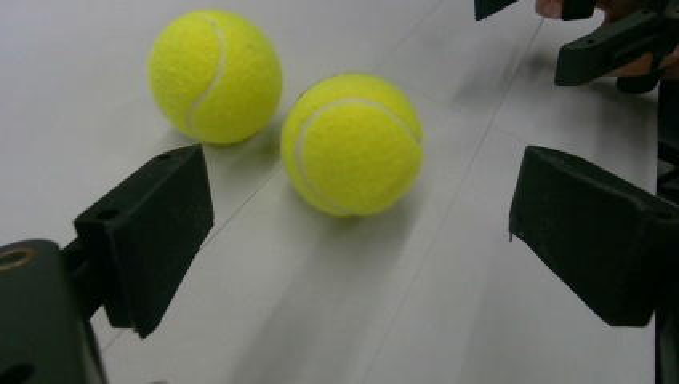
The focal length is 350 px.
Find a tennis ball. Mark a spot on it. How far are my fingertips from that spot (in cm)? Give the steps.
Where the fingertips would meet: pixel (354, 177), depth: about 10.8 cm
Tennis ball: pixel (215, 76), depth: about 15.3 cm
Ahead = object depth - fingertip depth = 15.3 - 10.8 = 4.5 cm
Right of the fingertips: about -5.9 cm
Down from the fingertips: about -4.7 cm
Total distance = sqrt(ahead^2 + right^2 + down^2) = sqrt(4.5^2 + (-5.9)^2 + (-4.7)^2) = 8.8 cm
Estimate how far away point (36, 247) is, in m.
0.061
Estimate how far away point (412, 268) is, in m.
0.170
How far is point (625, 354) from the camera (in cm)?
15.7
